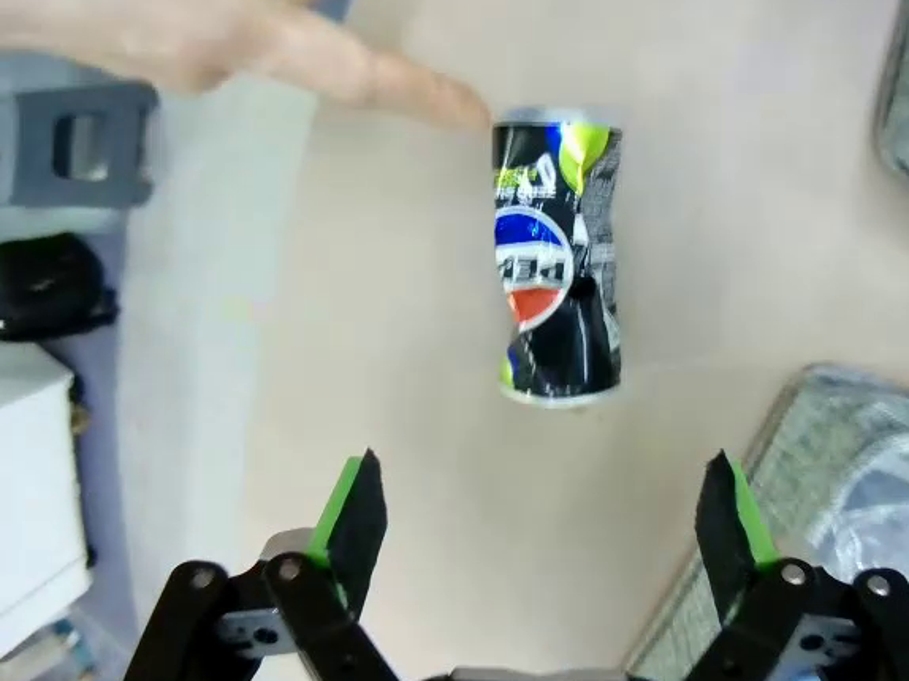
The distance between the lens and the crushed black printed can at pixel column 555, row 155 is 7.7 inches.
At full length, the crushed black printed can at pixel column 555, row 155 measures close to 4.3 inches.
